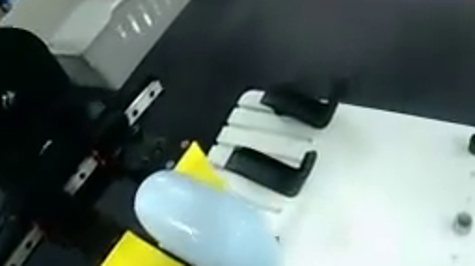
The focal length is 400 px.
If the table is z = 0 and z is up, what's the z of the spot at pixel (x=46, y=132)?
14.0 centimetres
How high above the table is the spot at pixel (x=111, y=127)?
12.3 centimetres
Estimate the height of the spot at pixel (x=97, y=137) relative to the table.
12.5 centimetres
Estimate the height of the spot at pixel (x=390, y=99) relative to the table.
0.0 centimetres
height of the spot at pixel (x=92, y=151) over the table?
12.2 centimetres
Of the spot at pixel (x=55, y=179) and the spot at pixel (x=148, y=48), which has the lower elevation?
the spot at pixel (x=148, y=48)
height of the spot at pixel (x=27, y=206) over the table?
13.2 centimetres
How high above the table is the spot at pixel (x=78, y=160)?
12.3 centimetres
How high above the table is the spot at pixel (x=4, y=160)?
15.0 centimetres
